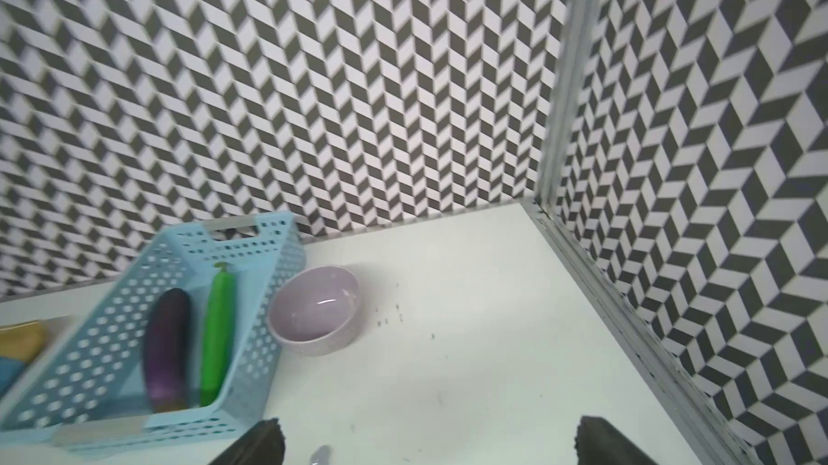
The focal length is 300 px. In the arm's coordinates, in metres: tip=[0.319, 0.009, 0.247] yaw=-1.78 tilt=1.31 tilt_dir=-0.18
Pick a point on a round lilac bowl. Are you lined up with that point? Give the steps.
Round lilac bowl: at (326, 342)
Where the gripper would land if lowered straight down: below the image
Gap right in the image ≈ -0.120 m
Gap up in the image ≈ 0.160 m
Image right, in the arm's axes = (cos(yaw), sin(yaw)) = (cos(-1.78), sin(-1.78)) = (-0.208, -0.978)
Image up, in the arm's axes = (-sin(yaw), cos(yaw)) = (0.978, -0.208)
Move = gap right * image right + gap up * image up = -0.120 * (-0.208, -0.978) + 0.160 * (0.978, -0.208) = (0.181, 0.084) m
New position = tip + move = (0.319, 0.009) + (0.181, 0.084) = (0.500, 0.093) m
Length of the move = sqrt(0.181^2 + 0.084^2) = 0.200 m
Lined up (within 0.02 m)? 0.200 >= 0.02, so no
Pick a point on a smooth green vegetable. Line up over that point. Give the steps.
Smooth green vegetable: at (217, 336)
Where the gripper would land if lowered straight down: below the image
Gap right in the image ≈ -0.282 m
Gap up in the image ≈ 0.192 m
Image right, in the arm's axes = (cos(yaw), sin(yaw)) = (cos(-1.78), sin(-1.78)) = (-0.208, -0.978)
Image up, in the arm's axes = (-sin(yaw), cos(yaw)) = (0.978, -0.208)
Move = gap right * image right + gap up * image up = -0.282 * (-0.208, -0.978) + 0.192 * (0.978, -0.208) = (0.246, 0.236) m
New position = tip + move = (0.319, 0.009) + (0.246, 0.236) = (0.565, 0.245) m
Length of the move = sqrt(0.246^2 + 0.236^2) = 0.341 m
Lined up to begin with (within 0.02 m)? 0.341 >= 0.02, so no
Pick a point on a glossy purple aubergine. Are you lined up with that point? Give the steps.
Glossy purple aubergine: at (166, 346)
Where the gripper would land if lowered straight down: below the image
Gap right in the image ≈ -0.329 m
Gap up in the image ≈ 0.170 m
Image right, in the arm's axes = (cos(yaw), sin(yaw)) = (cos(-1.78), sin(-1.78)) = (-0.208, -0.978)
Image up, in the arm's axes = (-sin(yaw), cos(yaw)) = (0.978, -0.208)
Move = gap right * image right + gap up * image up = -0.329 * (-0.208, -0.978) + 0.170 * (0.978, -0.208) = (0.235, 0.286) m
New position = tip + move = (0.319, 0.009) + (0.235, 0.286) = (0.554, 0.295) m
Length of the move = sqrt(0.235^2 + 0.286^2) = 0.370 m
Lined up (within 0.02 m)? 0.370 >= 0.02, so no
